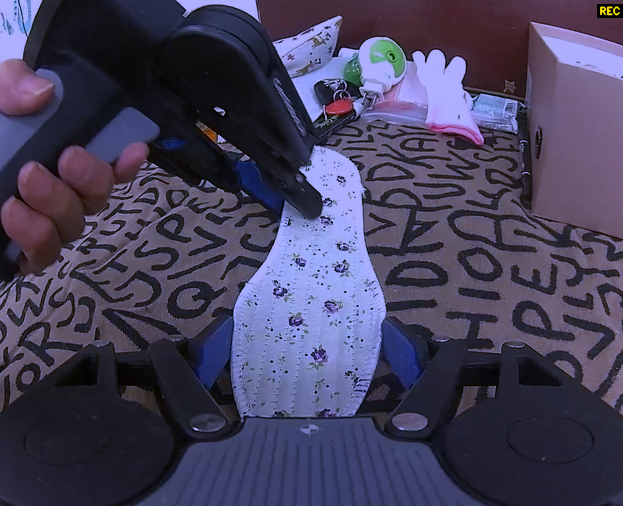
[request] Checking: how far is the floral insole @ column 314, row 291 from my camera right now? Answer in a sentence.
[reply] The distance from the camera to the floral insole @ column 314, row 291 is 15.7 centimeters.
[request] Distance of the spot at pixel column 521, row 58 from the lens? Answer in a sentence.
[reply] The estimated depth of the spot at pixel column 521, row 58 from the camera is 33.2 centimeters.
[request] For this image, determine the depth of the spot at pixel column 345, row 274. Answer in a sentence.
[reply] The spot at pixel column 345, row 274 has a depth from the camera of 16.5 centimeters.
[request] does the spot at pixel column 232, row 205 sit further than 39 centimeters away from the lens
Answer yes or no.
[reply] No.
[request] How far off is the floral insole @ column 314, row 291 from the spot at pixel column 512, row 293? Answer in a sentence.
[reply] The real-world distance between the spot at pixel column 512, row 293 and the floral insole @ column 314, row 291 is approximately 11.2 centimeters.
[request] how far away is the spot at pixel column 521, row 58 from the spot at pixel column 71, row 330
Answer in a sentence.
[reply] The spot at pixel column 521, row 58 lies at a distance from the spot at pixel column 71, row 330 of about 54.2 centimeters.
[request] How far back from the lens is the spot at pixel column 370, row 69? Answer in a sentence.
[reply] The image puts the spot at pixel column 370, row 69 at a depth of 34.1 centimeters.
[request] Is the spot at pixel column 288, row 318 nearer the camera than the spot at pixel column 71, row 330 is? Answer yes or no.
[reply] Yes.
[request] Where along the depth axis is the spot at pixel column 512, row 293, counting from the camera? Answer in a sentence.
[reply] The depth of the spot at pixel column 512, row 293 is 17.0 centimeters.
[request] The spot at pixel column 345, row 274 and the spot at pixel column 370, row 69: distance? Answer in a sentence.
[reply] In the real scene, the spot at pixel column 345, row 274 and the spot at pixel column 370, row 69 are separated by 28.1 centimeters, point to point.
